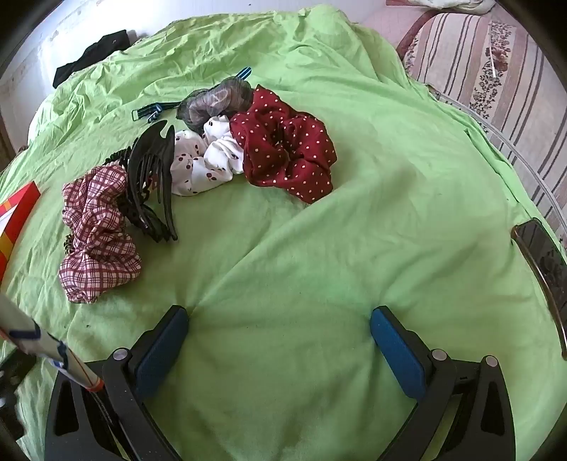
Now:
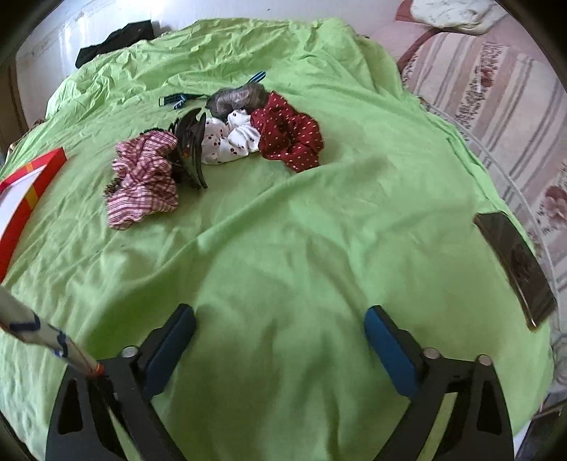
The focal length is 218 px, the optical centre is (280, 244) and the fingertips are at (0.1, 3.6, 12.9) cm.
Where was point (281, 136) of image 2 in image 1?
[274, 152]
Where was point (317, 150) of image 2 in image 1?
[329, 166]
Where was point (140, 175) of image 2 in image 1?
[85, 236]
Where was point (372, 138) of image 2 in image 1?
[388, 138]
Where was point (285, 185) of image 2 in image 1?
[287, 233]
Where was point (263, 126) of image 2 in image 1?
[246, 140]
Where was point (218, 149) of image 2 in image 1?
[191, 175]
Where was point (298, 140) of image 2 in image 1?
[301, 155]
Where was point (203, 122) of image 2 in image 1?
[171, 139]
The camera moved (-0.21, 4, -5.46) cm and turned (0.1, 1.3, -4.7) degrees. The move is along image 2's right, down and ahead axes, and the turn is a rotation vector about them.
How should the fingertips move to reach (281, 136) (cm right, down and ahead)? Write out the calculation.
Match in image 1: (274, 152)
Lens distortion: too large to triangulate
Depth by eye ≈ 17.6 cm
Right of the camera ≈ 0.1 cm
Down from the camera ≈ -9.6 cm
Offset = (right, down, depth) - fingertips = (0.1, -9.6, 17.6) - (0.1, 3.6, 12.9) = (0.0, -13.2, 4.7) cm
Between the fingers? no
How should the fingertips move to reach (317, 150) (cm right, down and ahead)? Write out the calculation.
Match in image 1: (329, 166)
Lens distortion: too large to triangulate
Depth by eye ≈ 19.2 cm
Right of the camera ≈ 3.6 cm
Down from the camera ≈ -8.9 cm
Offset = (right, down, depth) - fingertips = (3.6, -8.9, 19.2) - (0.1, 3.6, 12.9) = (3.5, -12.5, 6.3) cm
Between the fingers? no
